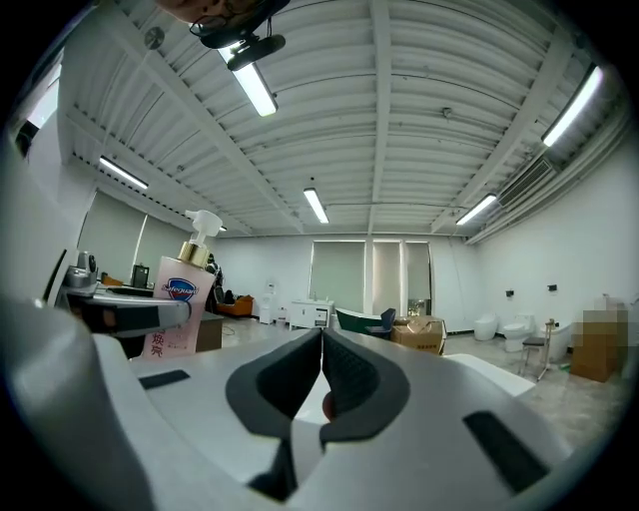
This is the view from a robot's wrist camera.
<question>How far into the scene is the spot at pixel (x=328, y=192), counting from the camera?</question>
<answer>288.3 centimetres</answer>
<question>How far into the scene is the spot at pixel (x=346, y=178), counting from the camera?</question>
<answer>244.9 centimetres</answer>
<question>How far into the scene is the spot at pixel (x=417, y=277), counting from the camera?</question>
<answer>396.9 centimetres</answer>
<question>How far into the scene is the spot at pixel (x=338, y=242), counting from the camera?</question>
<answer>465.2 centimetres</answer>
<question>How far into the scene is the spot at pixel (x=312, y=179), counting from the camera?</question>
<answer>250.7 centimetres</answer>
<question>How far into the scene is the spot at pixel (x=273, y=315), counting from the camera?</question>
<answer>433.8 centimetres</answer>
